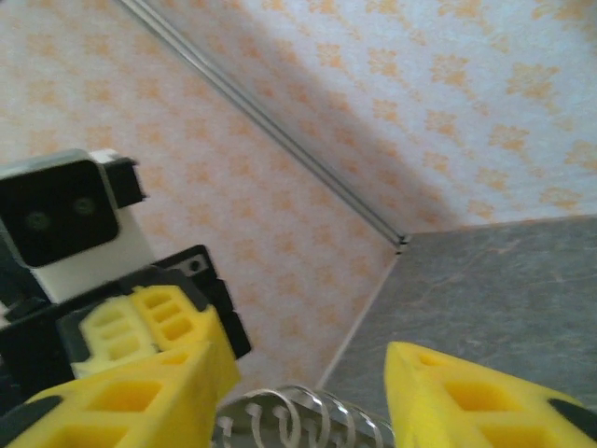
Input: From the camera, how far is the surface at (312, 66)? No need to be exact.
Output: 24 in.
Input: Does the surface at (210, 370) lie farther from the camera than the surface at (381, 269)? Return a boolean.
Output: false
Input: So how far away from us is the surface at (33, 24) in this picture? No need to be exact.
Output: It's about 27 in away.
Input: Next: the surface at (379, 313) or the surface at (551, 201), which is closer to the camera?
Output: Should be the surface at (551, 201).
